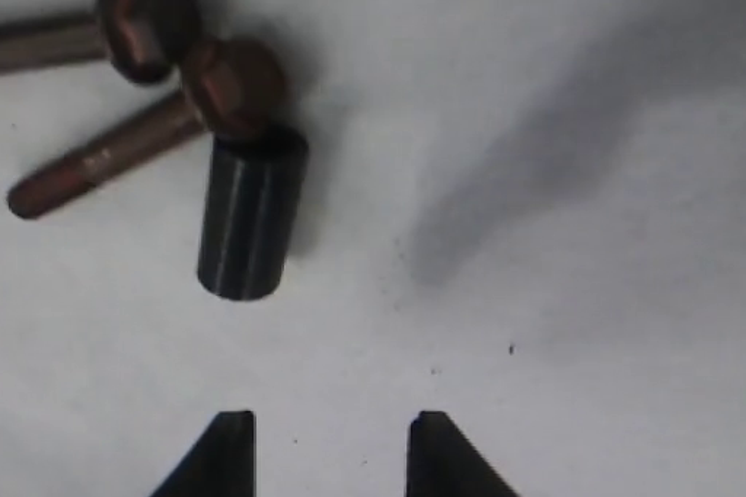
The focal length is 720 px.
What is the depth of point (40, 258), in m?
0.177
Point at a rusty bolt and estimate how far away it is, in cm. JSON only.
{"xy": [133, 139], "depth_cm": 13.5}
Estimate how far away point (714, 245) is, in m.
0.126
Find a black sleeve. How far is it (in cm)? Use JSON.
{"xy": [251, 213], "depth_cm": 13.0}
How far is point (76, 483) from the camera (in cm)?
22.3
